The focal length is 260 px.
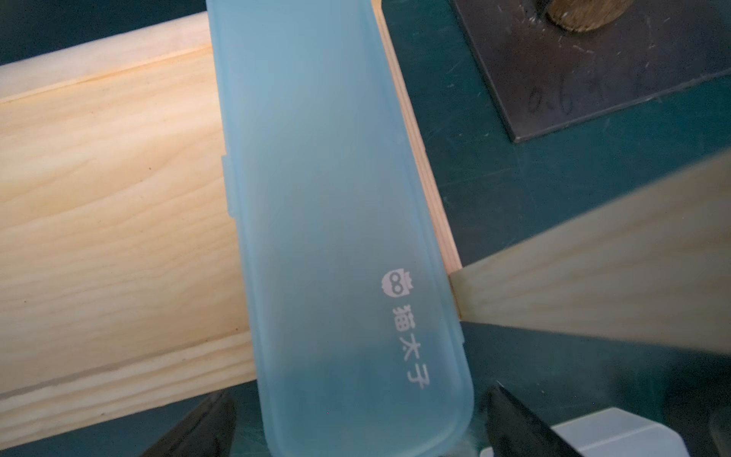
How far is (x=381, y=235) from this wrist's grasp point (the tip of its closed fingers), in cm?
5.3

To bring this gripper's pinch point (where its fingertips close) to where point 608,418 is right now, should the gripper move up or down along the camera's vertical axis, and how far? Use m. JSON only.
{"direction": "down", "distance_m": 0.024}

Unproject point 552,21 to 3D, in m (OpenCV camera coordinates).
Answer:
(0.112, -0.121, 0.150)

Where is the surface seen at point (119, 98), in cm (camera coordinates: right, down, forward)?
(-13.2, -7.2, 13.8)

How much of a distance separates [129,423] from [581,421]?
0.22 metres

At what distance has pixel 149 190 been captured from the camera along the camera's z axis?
12.8cm

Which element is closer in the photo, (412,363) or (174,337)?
(412,363)

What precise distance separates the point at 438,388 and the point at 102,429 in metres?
0.16

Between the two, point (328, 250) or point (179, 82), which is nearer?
point (328, 250)

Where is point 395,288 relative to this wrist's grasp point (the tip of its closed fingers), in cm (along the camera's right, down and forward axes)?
(1.2, -3.4, 0.0)

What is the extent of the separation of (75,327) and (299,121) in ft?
0.45

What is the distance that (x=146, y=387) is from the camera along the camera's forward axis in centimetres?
11.1

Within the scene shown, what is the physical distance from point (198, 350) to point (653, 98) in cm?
26.6

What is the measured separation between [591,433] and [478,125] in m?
0.15

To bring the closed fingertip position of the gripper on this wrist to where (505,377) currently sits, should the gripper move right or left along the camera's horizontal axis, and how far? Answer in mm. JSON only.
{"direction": "right", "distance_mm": 68}

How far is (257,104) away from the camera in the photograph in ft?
0.37

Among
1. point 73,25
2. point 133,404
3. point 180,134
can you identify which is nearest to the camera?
point 133,404

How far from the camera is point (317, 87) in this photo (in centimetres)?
11.5

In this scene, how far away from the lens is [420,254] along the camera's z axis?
9.9 centimetres

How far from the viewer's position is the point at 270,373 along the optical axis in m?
0.09

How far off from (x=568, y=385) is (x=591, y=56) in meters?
0.17

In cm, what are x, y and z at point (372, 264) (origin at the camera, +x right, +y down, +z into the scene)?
(0.4, 0.9, 9.9)

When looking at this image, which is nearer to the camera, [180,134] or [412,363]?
[412,363]

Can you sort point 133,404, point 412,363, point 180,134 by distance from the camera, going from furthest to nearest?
point 180,134 → point 133,404 → point 412,363

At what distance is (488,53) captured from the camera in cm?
14.9

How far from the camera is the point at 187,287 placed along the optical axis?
12.2 cm

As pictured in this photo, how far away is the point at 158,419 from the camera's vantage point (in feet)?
0.41
